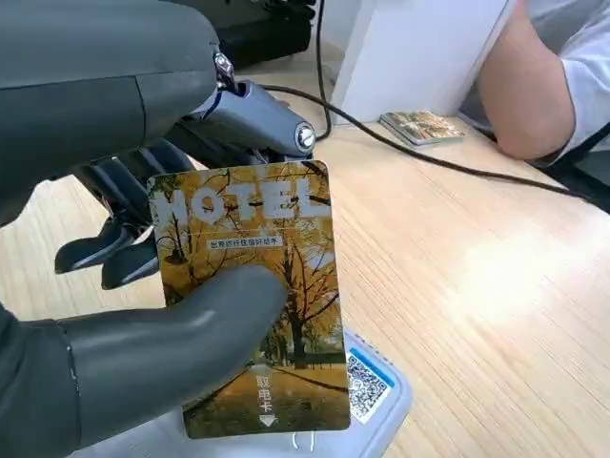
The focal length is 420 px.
For this photo, is the surface at x=305, y=31 or the surface at x=304, y=100 closer to the camera? the surface at x=304, y=100
How far is the surface at x=588, y=78 from me, looking through this camera, in centimetres? about 45.4 centimetres
I want to know how far the surface at x=534, y=169 is from the camera. In centimetres, please. about 50.9 centimetres
what depth is the surface at x=250, y=39 at
In centimetres, please. about 47.1 centimetres
